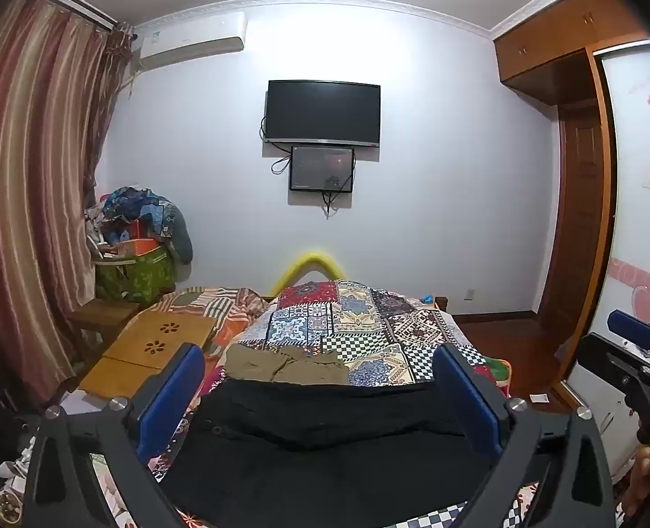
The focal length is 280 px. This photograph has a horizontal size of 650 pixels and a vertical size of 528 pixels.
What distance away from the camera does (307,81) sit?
1481 mm

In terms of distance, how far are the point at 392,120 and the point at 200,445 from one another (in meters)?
1.905

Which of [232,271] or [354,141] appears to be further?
[232,271]

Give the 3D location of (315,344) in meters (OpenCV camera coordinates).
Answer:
(-0.029, 0.251, 0.836)

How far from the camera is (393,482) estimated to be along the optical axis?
317 mm

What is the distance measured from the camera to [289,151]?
1.668 m

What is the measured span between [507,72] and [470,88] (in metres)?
0.425

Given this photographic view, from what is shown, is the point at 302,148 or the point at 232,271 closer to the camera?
the point at 302,148

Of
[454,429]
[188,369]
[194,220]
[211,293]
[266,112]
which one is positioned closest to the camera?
[188,369]

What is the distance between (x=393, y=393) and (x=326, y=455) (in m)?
0.233

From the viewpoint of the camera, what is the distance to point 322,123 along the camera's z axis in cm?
156.0

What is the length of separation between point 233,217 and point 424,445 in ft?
5.600

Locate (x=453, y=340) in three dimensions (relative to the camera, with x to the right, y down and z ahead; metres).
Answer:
(0.417, 0.246, 0.803)

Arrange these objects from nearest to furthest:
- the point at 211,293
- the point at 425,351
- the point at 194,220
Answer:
the point at 425,351, the point at 211,293, the point at 194,220

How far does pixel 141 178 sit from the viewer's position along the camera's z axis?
5.346 ft

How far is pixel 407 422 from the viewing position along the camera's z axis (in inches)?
17.71

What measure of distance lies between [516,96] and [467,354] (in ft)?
7.274

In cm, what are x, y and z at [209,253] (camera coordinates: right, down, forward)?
(-80.5, -7.8, 181.5)

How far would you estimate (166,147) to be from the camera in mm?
1593

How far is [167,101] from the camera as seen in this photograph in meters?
1.498

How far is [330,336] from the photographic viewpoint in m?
0.874

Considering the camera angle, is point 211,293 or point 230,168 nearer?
point 211,293

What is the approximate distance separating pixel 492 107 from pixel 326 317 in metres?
2.025
